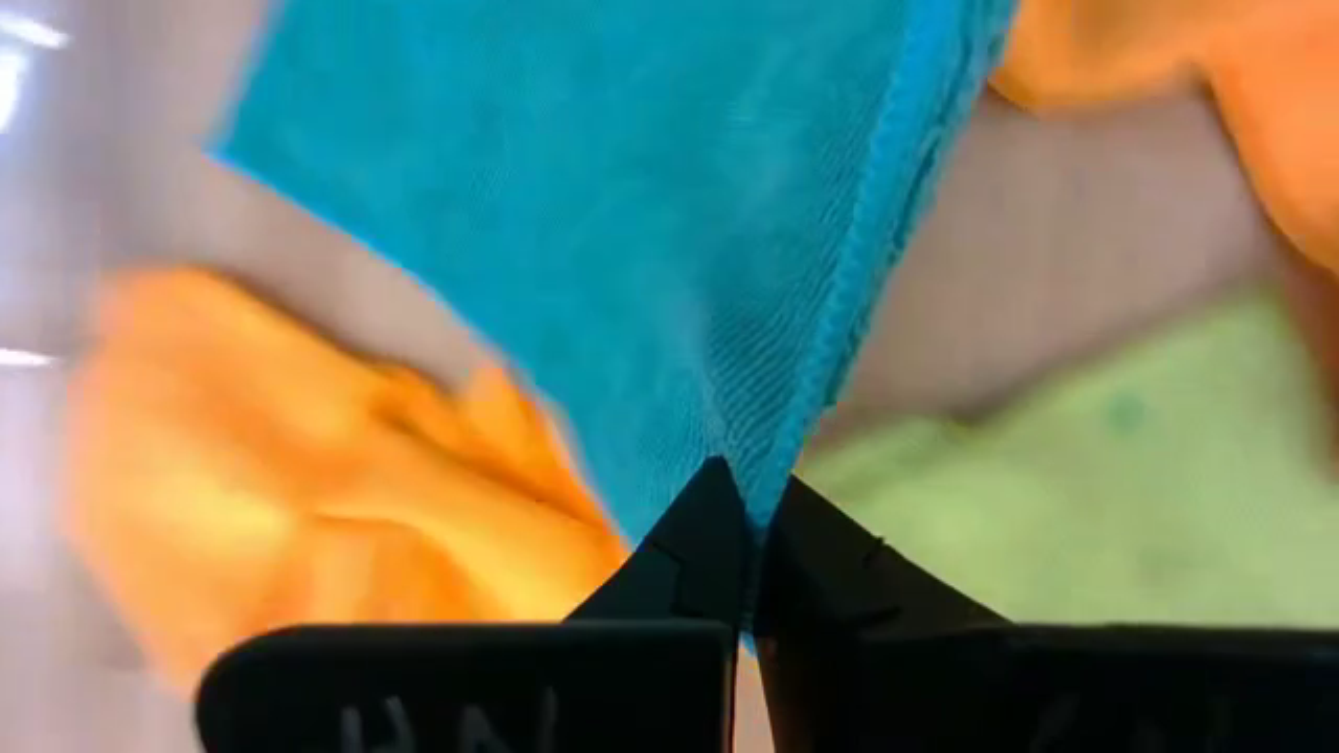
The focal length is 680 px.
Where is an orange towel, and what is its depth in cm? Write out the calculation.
Position in the image: (304, 490)
Edges: (70, 498), (539, 410)
Size in the image = √((539 − 70)² + (498 − 410)²) = 477 px
True size ≈ 17.1 cm
Depth = focal length × true size / size in the image = 680 × 17.1 / 477 = 24.4 cm
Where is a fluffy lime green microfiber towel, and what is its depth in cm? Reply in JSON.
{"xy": [1132, 503], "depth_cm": 20.4}
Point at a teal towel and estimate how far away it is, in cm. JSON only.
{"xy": [639, 168], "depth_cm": 21.7}
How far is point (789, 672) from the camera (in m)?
0.078
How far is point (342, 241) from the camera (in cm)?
24.5
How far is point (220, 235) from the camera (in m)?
0.254
